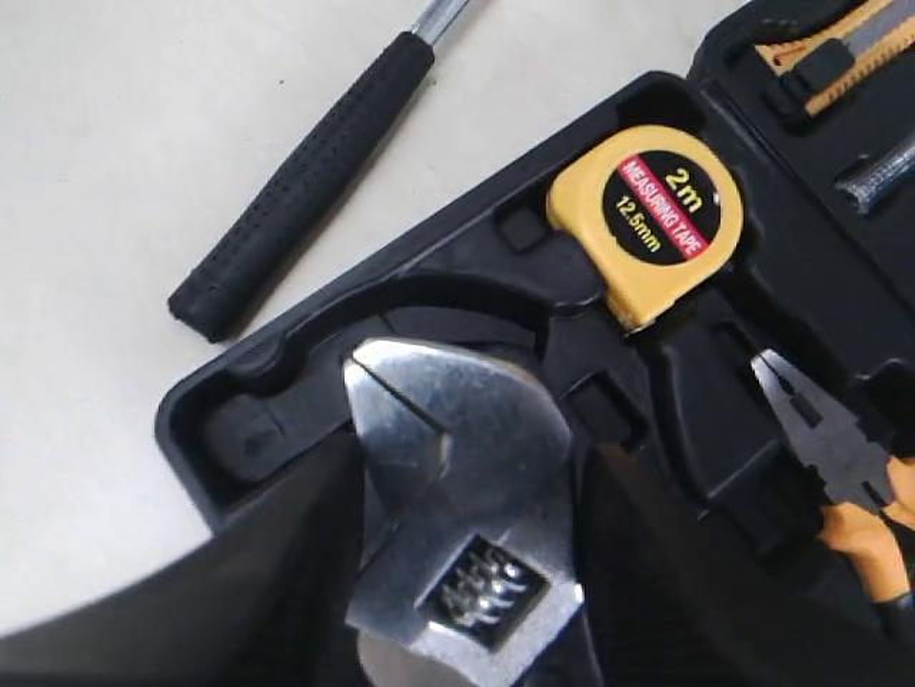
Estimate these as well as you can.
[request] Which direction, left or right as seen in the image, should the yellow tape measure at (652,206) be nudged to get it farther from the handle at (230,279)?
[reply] right
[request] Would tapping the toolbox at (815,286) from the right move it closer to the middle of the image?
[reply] yes
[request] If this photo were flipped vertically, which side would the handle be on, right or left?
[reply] left
